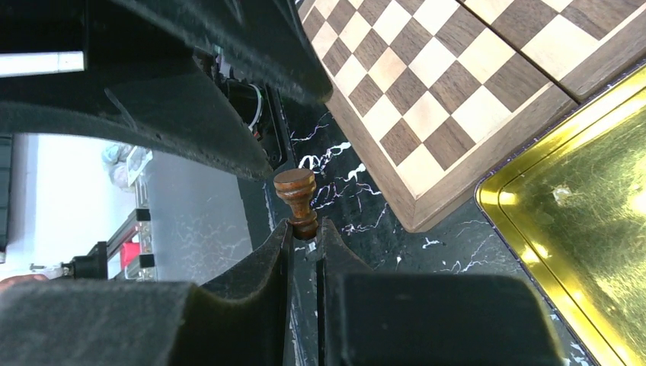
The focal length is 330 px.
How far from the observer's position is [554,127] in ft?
0.59

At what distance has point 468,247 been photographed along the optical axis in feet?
0.85

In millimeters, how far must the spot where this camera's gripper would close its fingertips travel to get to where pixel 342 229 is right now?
206

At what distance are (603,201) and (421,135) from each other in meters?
0.12

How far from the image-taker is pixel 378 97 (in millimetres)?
299

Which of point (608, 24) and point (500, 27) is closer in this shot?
point (608, 24)

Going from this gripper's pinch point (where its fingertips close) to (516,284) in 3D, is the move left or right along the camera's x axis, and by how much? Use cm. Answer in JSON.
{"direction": "right", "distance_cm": 2.8}

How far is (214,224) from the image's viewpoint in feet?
1.78

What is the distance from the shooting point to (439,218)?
0.27 metres

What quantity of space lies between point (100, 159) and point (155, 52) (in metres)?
1.82

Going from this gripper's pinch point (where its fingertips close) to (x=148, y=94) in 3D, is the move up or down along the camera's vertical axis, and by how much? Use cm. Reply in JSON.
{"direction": "up", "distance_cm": 5.9}

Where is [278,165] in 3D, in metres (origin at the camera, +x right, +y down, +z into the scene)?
(-0.059, -0.027, 0.434)

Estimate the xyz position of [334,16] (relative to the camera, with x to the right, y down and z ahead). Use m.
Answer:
(0.012, -0.178, 0.343)

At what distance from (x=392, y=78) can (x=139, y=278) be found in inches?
28.84

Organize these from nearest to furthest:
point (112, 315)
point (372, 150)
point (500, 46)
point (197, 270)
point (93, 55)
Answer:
point (112, 315) < point (93, 55) < point (500, 46) < point (372, 150) < point (197, 270)

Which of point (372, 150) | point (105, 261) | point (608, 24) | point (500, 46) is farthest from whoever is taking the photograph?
point (105, 261)

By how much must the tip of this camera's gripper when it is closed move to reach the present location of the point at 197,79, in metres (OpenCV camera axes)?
(-0.055, -0.071, 0.016)

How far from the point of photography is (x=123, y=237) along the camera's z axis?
877 mm

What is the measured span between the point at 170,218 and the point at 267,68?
65.5cm

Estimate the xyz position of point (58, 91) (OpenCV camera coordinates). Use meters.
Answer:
(-0.104, -0.037, 0.129)

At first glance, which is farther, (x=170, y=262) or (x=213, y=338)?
(x=170, y=262)

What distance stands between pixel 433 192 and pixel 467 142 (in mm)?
44

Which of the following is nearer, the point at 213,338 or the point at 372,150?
the point at 213,338

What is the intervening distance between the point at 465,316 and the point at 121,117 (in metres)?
0.15

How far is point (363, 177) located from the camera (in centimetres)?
33.6

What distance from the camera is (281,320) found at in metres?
0.08

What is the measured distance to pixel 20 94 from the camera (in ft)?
0.40
